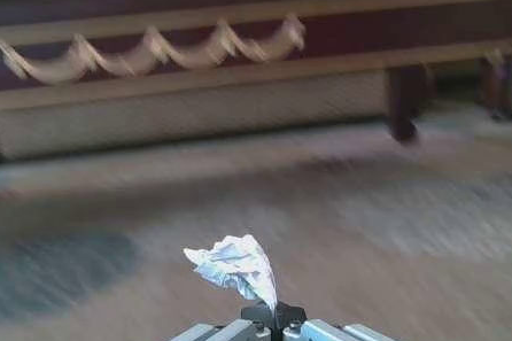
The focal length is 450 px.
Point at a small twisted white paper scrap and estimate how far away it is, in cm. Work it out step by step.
Position in the image: (82, 59)
Edges: (6, 64), (304, 37)
Span in the image = sqrt((304 - 6)**2 + (64 - 37)**2) = 299 px
Actual span ~ 46.0 cm
Depth = focal length * actual span / span in the image = 450 * 46.0 / 299 = 69.2 cm
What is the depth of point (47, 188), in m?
1.431
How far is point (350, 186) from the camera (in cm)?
114.4
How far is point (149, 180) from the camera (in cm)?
140.3
